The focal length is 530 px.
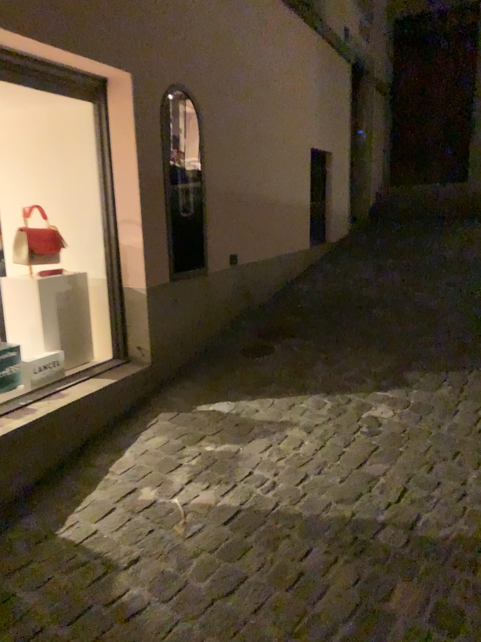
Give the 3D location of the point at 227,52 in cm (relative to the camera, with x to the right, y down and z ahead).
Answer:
(-8, -173, 351)

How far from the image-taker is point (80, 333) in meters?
2.85

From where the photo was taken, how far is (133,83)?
2623mm

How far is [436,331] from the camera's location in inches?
129

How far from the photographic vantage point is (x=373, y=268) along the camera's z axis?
4867mm

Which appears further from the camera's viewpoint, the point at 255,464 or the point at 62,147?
the point at 62,147

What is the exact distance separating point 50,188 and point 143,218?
0.63 metres

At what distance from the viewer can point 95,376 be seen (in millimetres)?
2689

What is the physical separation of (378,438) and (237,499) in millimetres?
681

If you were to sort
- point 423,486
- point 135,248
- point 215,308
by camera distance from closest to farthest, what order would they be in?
1. point 423,486
2. point 135,248
3. point 215,308

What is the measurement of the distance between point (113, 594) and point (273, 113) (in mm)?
3717

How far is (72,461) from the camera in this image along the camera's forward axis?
7.43 feet

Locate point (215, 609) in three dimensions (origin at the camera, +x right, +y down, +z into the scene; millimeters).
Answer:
(-68, 835, 1494)

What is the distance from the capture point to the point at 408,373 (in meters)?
2.77

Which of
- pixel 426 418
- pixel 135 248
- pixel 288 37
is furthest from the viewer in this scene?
pixel 288 37

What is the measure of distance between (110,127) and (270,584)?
7.11ft

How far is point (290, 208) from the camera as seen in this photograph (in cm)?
478

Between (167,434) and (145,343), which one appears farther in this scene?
(145,343)

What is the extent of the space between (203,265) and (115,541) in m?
1.97

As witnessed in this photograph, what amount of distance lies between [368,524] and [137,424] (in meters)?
1.23

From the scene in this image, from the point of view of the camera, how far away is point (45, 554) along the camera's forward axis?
1762 millimetres

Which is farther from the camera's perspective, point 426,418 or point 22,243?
point 22,243

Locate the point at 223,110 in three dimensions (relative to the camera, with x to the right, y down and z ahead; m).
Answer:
(-0.11, -1.35, 3.52)
